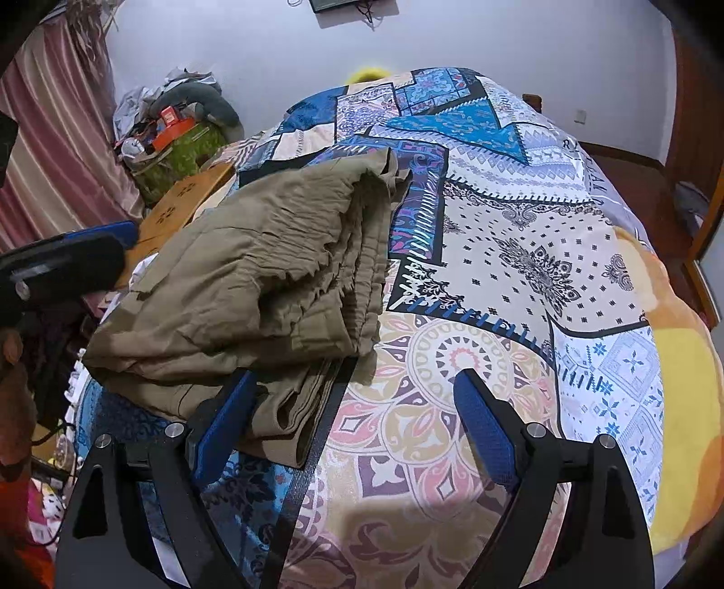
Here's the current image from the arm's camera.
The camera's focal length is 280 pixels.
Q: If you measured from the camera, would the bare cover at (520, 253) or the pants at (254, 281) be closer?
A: The pants.
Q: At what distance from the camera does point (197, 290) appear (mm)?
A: 128 millimeters.
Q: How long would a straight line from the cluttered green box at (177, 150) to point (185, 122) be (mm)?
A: 207 millimeters.
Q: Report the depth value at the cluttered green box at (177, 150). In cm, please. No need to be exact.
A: 118 centimeters.
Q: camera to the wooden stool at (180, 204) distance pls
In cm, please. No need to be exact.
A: 71 centimeters.
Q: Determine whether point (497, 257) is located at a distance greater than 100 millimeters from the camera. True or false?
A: True.
